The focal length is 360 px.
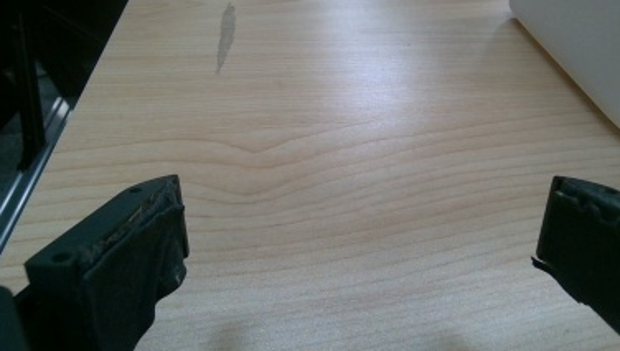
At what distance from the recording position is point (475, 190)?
0.490ft

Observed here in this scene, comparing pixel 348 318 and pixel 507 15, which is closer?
pixel 348 318

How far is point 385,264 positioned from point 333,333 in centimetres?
3.1

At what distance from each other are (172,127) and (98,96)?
5.1 centimetres

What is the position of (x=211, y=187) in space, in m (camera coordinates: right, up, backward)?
(-0.041, -0.005, -0.151)

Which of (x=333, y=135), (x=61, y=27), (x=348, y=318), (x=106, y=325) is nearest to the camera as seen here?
(x=106, y=325)

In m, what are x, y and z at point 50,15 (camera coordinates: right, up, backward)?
(-0.738, 0.455, -1.052)

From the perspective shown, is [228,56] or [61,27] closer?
[228,56]

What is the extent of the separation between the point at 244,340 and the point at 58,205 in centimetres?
9.5

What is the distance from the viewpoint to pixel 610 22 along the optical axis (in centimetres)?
17.0

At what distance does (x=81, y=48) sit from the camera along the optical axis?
3.691ft

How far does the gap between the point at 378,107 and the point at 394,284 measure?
97mm

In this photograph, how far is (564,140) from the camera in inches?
6.67

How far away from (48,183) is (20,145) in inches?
48.59

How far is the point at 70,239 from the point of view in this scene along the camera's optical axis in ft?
0.202

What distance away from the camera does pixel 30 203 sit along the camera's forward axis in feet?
0.478

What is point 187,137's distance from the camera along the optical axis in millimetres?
172

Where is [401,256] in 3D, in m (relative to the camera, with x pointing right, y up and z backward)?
(0.034, -0.030, -0.129)

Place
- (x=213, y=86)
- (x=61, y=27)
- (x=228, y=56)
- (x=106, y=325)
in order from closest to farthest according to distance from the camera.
(x=106, y=325)
(x=213, y=86)
(x=228, y=56)
(x=61, y=27)

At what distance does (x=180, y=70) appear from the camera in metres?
0.209

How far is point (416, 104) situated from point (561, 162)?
7.3 centimetres

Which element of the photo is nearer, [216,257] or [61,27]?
[216,257]

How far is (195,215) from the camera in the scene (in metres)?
0.142
